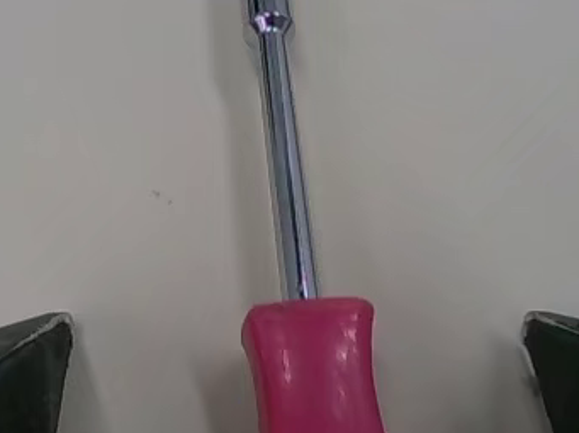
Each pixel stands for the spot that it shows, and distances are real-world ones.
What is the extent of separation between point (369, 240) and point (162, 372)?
0.131 feet

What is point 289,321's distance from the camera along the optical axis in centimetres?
8.6

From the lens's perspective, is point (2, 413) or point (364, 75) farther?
point (364, 75)

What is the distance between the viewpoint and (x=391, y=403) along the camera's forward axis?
0.098 meters

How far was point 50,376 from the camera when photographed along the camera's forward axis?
0.087 metres

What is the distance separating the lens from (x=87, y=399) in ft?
0.311

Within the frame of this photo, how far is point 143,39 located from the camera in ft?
0.434

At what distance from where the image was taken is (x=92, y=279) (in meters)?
0.105

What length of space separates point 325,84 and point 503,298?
51 mm

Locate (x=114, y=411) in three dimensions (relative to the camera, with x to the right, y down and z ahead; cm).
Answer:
(-2.5, 2.8, 9.4)

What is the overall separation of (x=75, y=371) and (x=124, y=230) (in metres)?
0.025

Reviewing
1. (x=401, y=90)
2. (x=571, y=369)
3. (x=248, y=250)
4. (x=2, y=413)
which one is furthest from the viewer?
(x=401, y=90)

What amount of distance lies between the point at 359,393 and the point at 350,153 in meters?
0.051

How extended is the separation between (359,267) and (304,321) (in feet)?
0.083

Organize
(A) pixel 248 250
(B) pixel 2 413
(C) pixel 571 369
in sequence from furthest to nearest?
(A) pixel 248 250, (C) pixel 571 369, (B) pixel 2 413

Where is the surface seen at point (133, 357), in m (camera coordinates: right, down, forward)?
(-0.024, 0.021, 0.099)

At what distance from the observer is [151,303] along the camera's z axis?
4.08 inches

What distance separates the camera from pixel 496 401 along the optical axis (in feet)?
0.328

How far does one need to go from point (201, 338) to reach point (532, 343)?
4.9 cm

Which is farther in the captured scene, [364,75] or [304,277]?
[364,75]

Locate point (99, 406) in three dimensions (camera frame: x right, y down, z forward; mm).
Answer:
(-28, 28, 94)

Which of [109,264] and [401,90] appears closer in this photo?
[109,264]

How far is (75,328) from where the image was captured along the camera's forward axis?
10.0cm
